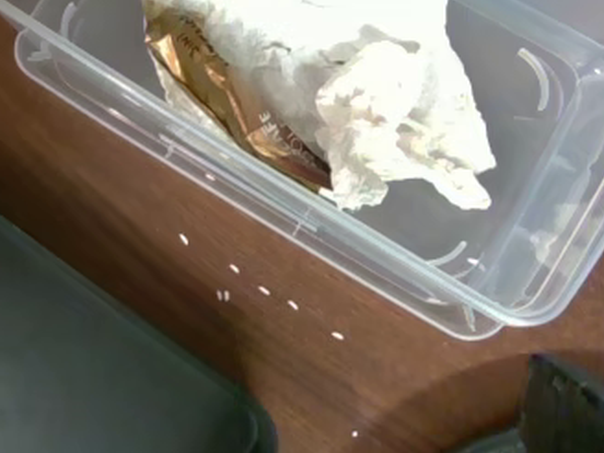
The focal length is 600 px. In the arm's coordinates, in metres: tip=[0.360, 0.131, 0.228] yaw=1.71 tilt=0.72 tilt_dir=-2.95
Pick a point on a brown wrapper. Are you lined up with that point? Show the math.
Brown wrapper: pixel (186, 58)
Going straight down, the gripper lands at: (253, 352)
Error right in the picture ≈ -0.036 m
Error up in the picture ≈ 0.161 m
Picture right, in the arm's axes = (cos(yaw), sin(yaw)) = (cos(1.71), sin(1.71)) = (-0.139, 0.990)
Picture up, in the arm's axes = (-sin(yaw), cos(yaw)) = (-0.990, -0.139)
Move = error right × picture right + error up × picture up = -0.036 × (-0.139, 0.990) + 0.161 × (-0.990, -0.139) = (-0.154, -0.058) m
New position = tip + move = (0.360, 0.131) + (-0.154, -0.058) = (0.206, 0.073) m
Distance to move = √((-0.154)² + (-0.058)²) = 0.165 m
Lined up (within 0.02 m)? 0.165 ≥ 0.02, so no
